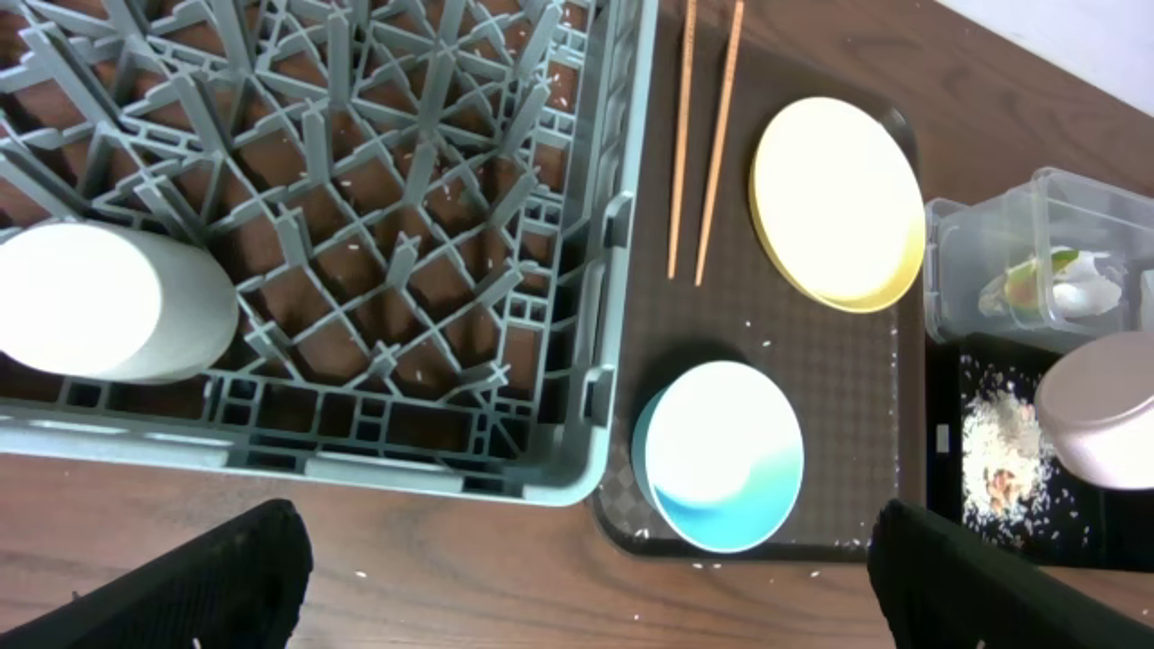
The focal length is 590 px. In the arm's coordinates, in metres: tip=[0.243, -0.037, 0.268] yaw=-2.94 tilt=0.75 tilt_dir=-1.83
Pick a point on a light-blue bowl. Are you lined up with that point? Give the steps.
Light-blue bowl: pixel (727, 525)
Spot straight below the gripper: (422, 473)
Gap right in the image ≈ 0.211 m
Gap up in the image ≈ -0.039 m
Image right, in the arm's axes = (cos(yaw), sin(yaw)) = (cos(-2.94), sin(-2.94)) = (-0.980, -0.200)
Image up, in the arm's axes = (-sin(yaw), cos(yaw)) = (0.200, -0.980)
Move = gap right × image right + gap up × image up = 0.211 × (-0.980, -0.200) + (-0.039) × (0.200, -0.980) = (-0.215, -0.004) m
Goal = tip + move = (0.243, -0.037) + (-0.215, -0.004) = (0.028, -0.041) m
Length of the move = √((-0.215)² + (-0.004)²) = 0.215 m
Lined up (within 0.02 m)? 0.215 ≥ 0.02, so no
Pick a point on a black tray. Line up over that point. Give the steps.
Black tray: pixel (842, 361)
Spot straight below the gripper: (422, 473)
Gap right in the image ≈ 0.344 m
Gap up in the image ≈ 0.082 m
Image right, in the arm's axes = (cos(yaw), sin(yaw)) = (cos(-2.94), sin(-2.94)) = (-0.980, -0.200)
Image up, in the arm's axes = (-sin(yaw), cos(yaw)) = (0.200, -0.980)
Move = gap right × image right + gap up × image up = 0.344 × (-0.980, -0.200) + 0.082 × (0.200, -0.980) = (-0.321, -0.149) m
Goal = tip + move = (0.243, -0.037) + (-0.321, -0.149) = (-0.078, -0.186) m
Length of the move = √((-0.321)² + (-0.149)²) = 0.354 m
Lined up already (within 0.02 m)? 0.354 ≥ 0.02, so no
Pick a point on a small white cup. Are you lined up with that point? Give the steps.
Small white cup: pixel (118, 296)
Spot straight below the gripper: (422, 473)
Gap right in the image ≈ -0.119 m
Gap up in the image ≈ 0.067 m
Image right, in the arm's axes = (cos(yaw), sin(yaw)) = (cos(-2.94), sin(-2.94)) = (-0.980, -0.200)
Image up, in the arm's axes = (-sin(yaw), cos(yaw)) = (0.200, -0.980)
Move = gap right × image right + gap up × image up = -0.119 × (-0.980, -0.200) + 0.067 × (0.200, -0.980) = (0.130, -0.042) m
Goal = tip + move = (0.243, -0.037) + (0.130, -0.042) = (0.373, -0.079) m
Length of the move = √(0.130² + (-0.042)²) = 0.137 m
Lined up (within 0.02 m)? 0.137 ≥ 0.02, so no
